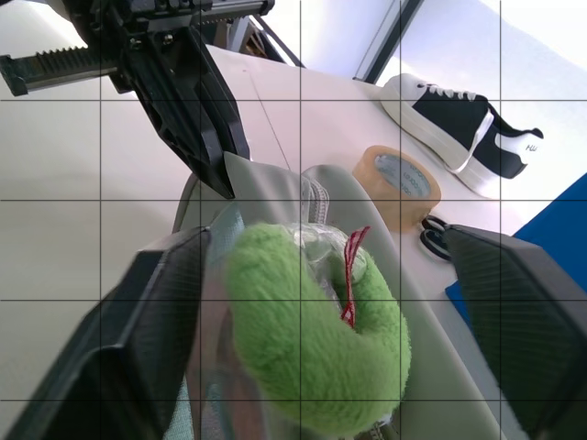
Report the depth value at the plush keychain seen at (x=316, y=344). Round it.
7 centimeters
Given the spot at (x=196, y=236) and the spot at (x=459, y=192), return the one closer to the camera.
The spot at (x=196, y=236)
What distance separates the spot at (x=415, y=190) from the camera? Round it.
43 centimeters
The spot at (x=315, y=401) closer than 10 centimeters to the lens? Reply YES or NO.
YES
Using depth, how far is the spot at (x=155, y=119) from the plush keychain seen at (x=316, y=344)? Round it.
13 centimeters
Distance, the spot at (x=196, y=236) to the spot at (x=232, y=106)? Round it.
9 centimeters
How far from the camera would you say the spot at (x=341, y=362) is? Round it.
8 centimeters
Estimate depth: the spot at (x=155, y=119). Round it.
16 centimeters
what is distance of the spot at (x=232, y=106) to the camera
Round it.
16 centimeters
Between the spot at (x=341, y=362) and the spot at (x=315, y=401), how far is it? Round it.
1 centimeter
